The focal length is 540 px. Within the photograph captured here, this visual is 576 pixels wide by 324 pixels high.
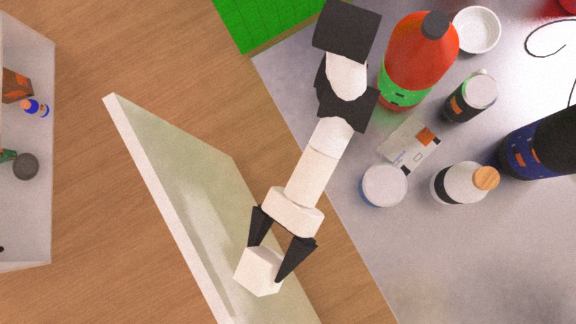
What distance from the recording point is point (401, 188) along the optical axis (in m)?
0.794

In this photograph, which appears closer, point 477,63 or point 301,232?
point 301,232

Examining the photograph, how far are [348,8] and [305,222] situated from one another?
273mm

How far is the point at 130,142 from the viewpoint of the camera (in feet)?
2.647

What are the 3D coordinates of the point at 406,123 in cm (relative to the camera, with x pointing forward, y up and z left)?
(89.7, 6.4, -19.5)

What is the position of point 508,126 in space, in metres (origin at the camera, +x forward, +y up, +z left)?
(0.910, 0.060, -0.368)

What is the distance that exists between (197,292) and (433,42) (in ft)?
4.404

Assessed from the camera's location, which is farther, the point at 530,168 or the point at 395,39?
the point at 530,168

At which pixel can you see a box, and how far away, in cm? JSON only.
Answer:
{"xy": [409, 144], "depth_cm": 89.3}

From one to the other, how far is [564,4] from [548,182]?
298 millimetres

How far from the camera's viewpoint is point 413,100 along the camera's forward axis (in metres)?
0.842

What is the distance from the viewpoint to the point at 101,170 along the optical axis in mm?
1828

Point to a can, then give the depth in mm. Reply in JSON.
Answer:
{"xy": [382, 185], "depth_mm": 797}

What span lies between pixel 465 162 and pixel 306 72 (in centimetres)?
32.1

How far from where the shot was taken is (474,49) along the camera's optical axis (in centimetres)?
91.8

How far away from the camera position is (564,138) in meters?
0.665

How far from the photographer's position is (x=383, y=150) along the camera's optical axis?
89.6 cm

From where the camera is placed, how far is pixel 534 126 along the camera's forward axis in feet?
2.514

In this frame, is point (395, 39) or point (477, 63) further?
point (477, 63)

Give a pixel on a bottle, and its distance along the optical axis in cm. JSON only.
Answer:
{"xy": [463, 182], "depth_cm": 73.5}
